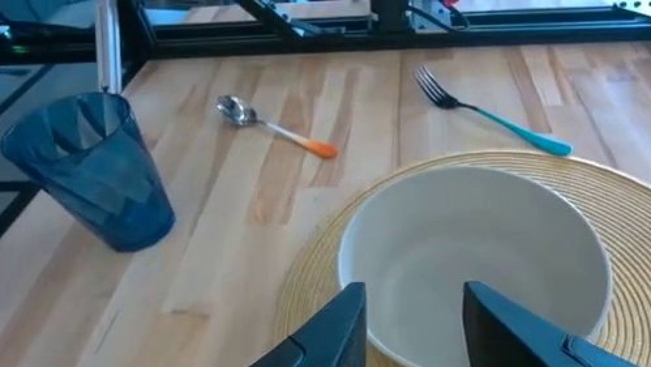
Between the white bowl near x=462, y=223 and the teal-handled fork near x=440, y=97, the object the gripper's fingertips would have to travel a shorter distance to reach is the white bowl.
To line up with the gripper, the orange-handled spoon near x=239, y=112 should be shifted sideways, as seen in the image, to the right.
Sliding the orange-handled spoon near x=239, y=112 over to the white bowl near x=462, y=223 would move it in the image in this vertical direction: down.
